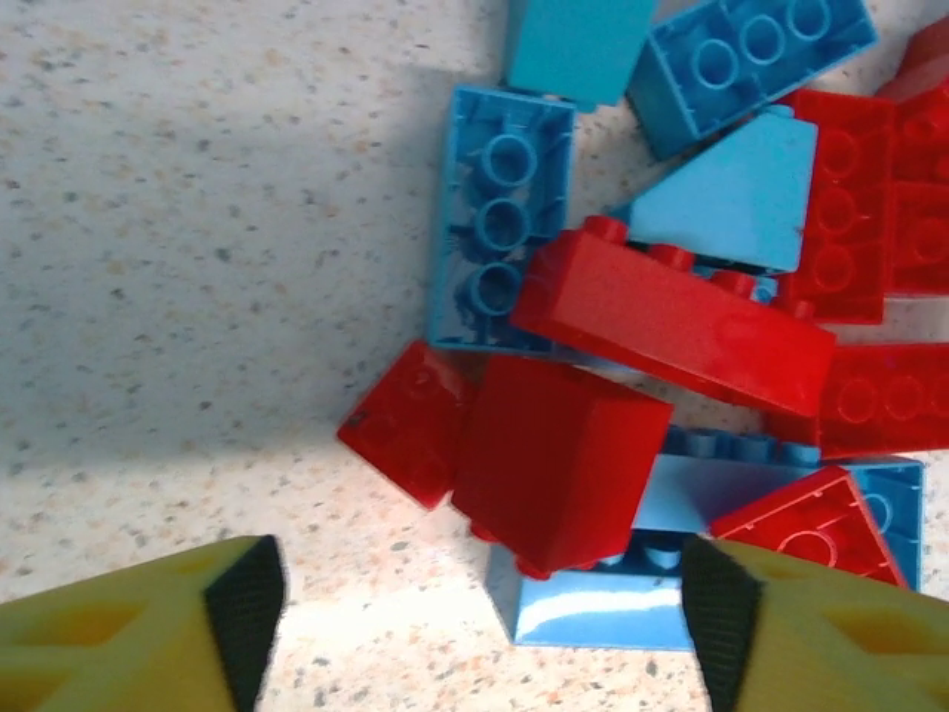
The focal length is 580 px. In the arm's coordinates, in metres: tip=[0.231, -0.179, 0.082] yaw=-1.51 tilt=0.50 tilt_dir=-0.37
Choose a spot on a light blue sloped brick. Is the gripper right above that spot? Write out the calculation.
Light blue sloped brick: at (734, 200)
Where the gripper would land: (438, 490)
Offset right in the image ≈ 0.073 m
Offset up in the image ≈ 0.072 m
Image right, in the arm's axes = (cos(yaw), sin(yaw)) = (cos(-1.51), sin(-1.51)) = (0.061, -0.998)
Image up, in the arm's axes = (-sin(yaw), cos(yaw)) = (0.998, 0.061)
Move = offset right * image right + offset up * image up = 0.073 * (0.061, -0.998) + 0.072 * (0.998, 0.061) = (0.076, -0.068) m
Goal = tip + move = (0.231, -0.179) + (0.076, -0.068) = (0.307, -0.247) m
Length of the move = sqrt(0.076^2 + (-0.068)^2) = 0.102 m
Lined up (within 0.02 m)? 0.102 >= 0.02, so no
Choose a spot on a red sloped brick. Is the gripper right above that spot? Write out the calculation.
Red sloped brick: at (558, 460)
Where the gripper would land: (438, 490)
Offset right in the image ≈ 0.021 m
Offset up in the image ≈ 0.013 m
Image right, in the arm's axes = (cos(yaw), sin(yaw)) = (cos(-1.51), sin(-1.51)) = (0.061, -0.998)
Image up, in the arm's axes = (-sin(yaw), cos(yaw)) = (0.998, 0.061)
Move = offset right * image right + offset up * image up = 0.021 * (0.061, -0.998) + 0.013 * (0.998, 0.061) = (0.014, -0.020) m
Goal = tip + move = (0.231, -0.179) + (0.014, -0.020) = (0.245, -0.199) m
Length of the move = sqrt(0.014^2 + (-0.020)^2) = 0.024 m
Lined up (within 0.02 m)? 0.024 >= 0.02, so no
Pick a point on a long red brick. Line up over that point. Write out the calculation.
Long red brick: at (673, 321)
Where the gripper would land: (438, 490)
Offset right in the image ≈ 0.044 m
Offset up in the image ≈ 0.040 m
Image right, in the arm's axes = (cos(yaw), sin(yaw)) = (cos(-1.51), sin(-1.51)) = (0.061, -0.998)
Image up, in the arm's axes = (-sin(yaw), cos(yaw)) = (0.998, 0.061)
Move = offset right * image right + offset up * image up = 0.044 * (0.061, -0.998) + 0.040 * (0.998, 0.061) = (0.043, -0.041) m
Goal = tip + move = (0.231, -0.179) + (0.043, -0.041) = (0.274, -0.220) m
Length of the move = sqrt(0.043^2 + (-0.041)^2) = 0.059 m
Lined up already (within 0.02 m)? 0.059 >= 0.02, so no
